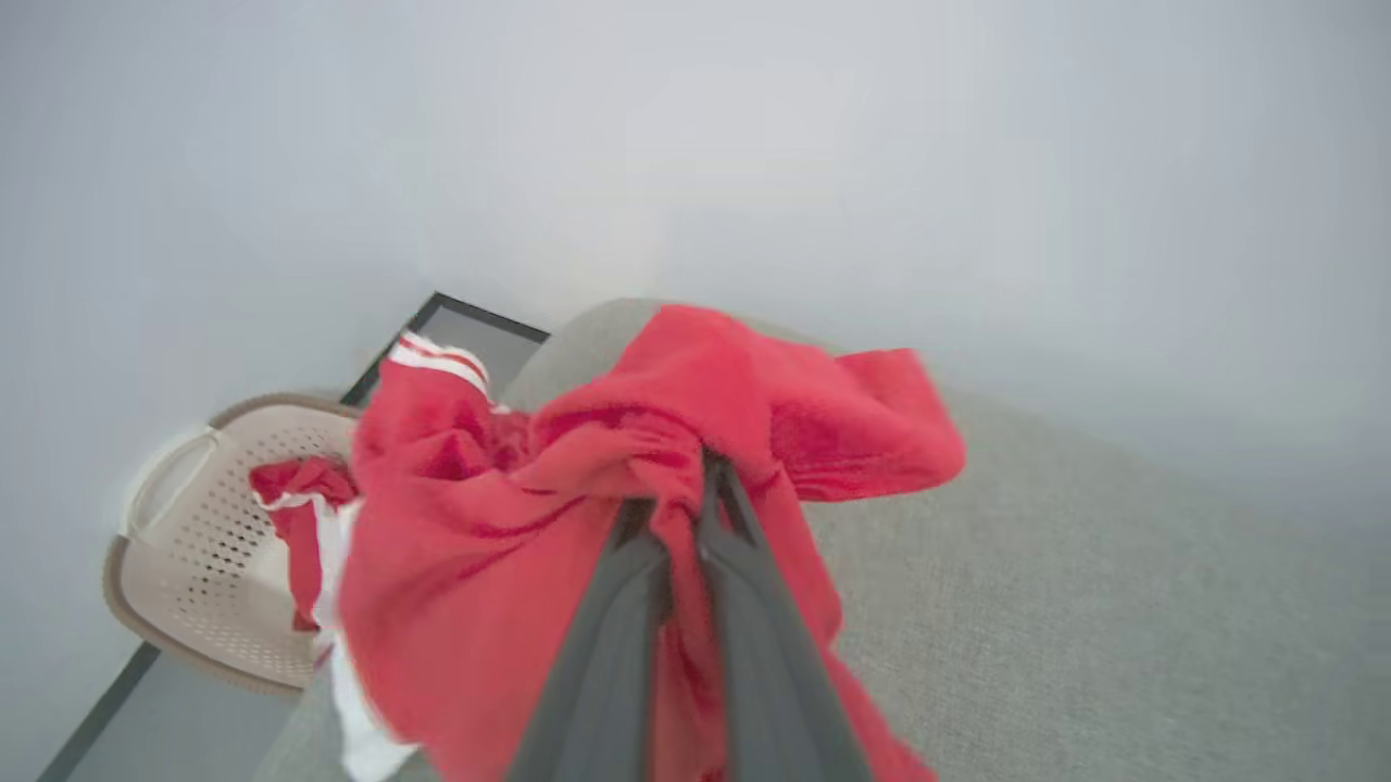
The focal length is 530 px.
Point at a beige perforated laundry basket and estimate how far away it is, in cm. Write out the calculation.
Location: (200, 555)
Endpoints: (200, 666), (246, 402)
Span in pixels = sqrt((246 - 200)^2 + (666 - 402)^2) = 268 px
Physical span ≈ 26.2 cm
Depth = focal length * physical span / span in pixels = 530 * 26.2 / 268 = 51.8 cm
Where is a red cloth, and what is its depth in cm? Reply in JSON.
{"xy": [291, 481], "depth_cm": 57.4}
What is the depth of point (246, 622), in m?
0.54
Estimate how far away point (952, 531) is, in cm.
30.1
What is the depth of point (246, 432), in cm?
55.6
